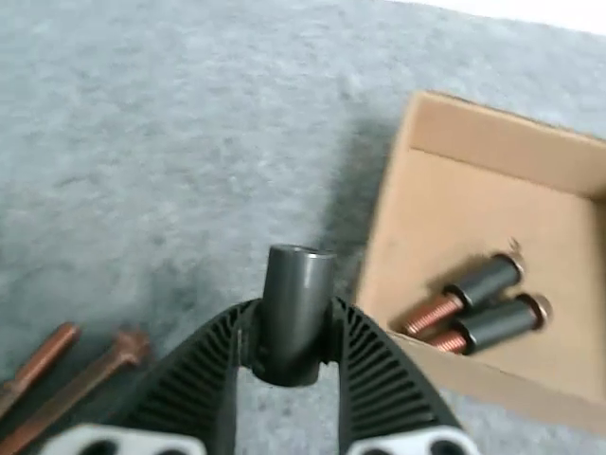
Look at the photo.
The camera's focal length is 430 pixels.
> what's the real distance point (59,122) to the dark sleeve at (295,279)
208 mm.
> Estimate the distance from the camera to the dark sleeve at (295,279).
103 mm.
> When you look at this photo, can you tell me which of the two, the grey desk at (143,142) or point (145,232), is positioned farther away from the camera that took it?
The grey desk at (143,142).
> How far from the camera would you say point (15,117) is?
238 mm.
